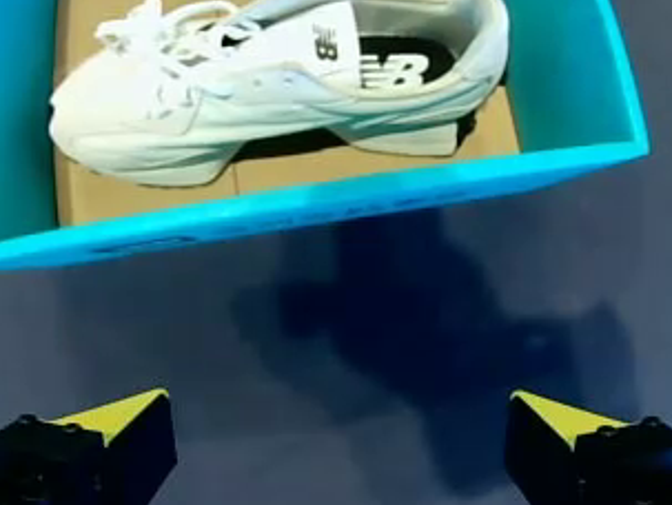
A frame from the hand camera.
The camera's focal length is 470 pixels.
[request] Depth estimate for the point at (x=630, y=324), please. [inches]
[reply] 13.2
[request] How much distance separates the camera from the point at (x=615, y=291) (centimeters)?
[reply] 33.5
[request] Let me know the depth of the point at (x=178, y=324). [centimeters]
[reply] 32.0
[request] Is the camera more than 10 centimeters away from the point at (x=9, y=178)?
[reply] Yes.
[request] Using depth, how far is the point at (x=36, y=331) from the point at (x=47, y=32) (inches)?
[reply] 9.6
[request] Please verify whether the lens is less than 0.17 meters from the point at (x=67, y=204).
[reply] No.
